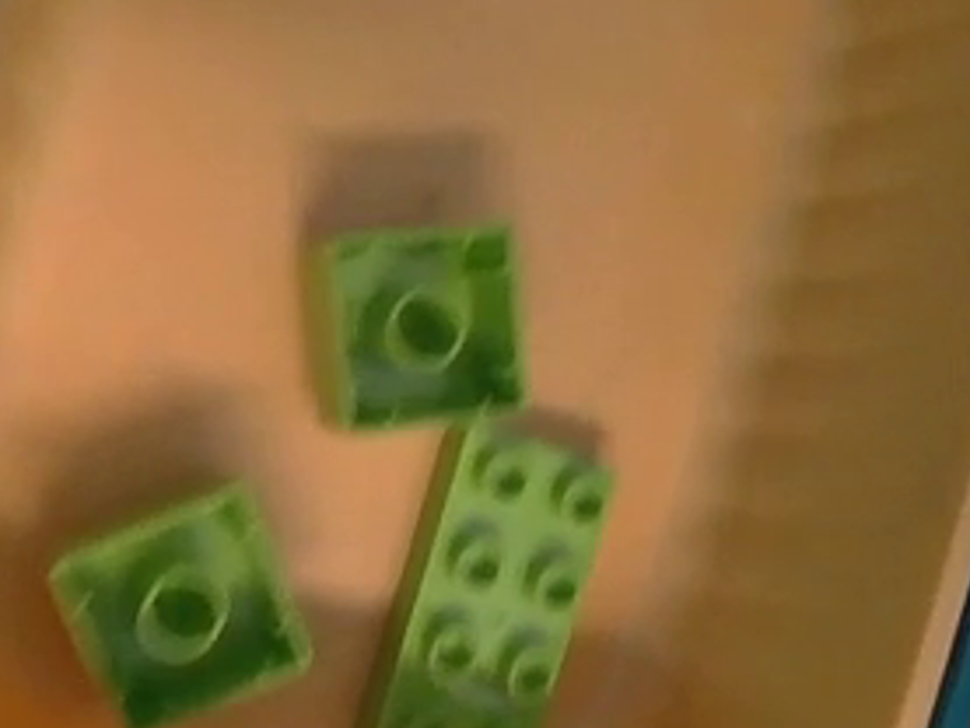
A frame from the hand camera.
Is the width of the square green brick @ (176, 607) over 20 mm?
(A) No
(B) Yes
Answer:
B
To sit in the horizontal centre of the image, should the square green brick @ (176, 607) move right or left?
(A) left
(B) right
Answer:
B
